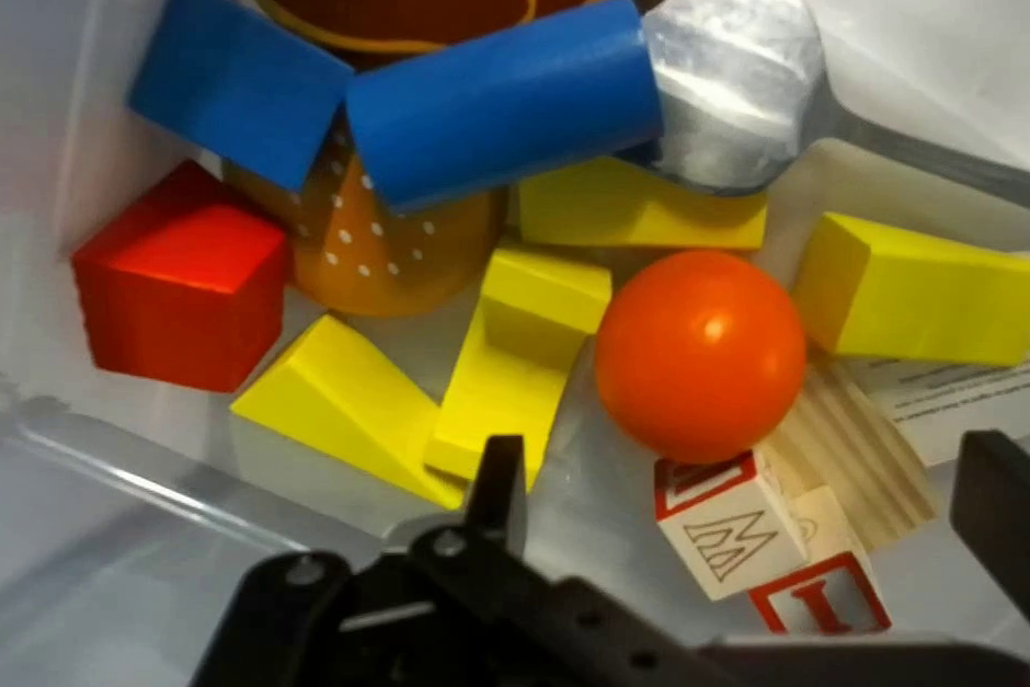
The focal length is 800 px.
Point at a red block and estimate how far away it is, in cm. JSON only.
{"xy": [187, 279], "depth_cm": 16.9}
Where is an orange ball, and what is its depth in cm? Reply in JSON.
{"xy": [700, 356], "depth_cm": 18.0}
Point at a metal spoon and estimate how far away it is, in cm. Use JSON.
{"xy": [1028, 186], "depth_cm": 19.5}
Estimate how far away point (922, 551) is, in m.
0.266
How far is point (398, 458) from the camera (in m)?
0.205
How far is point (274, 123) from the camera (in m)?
0.166
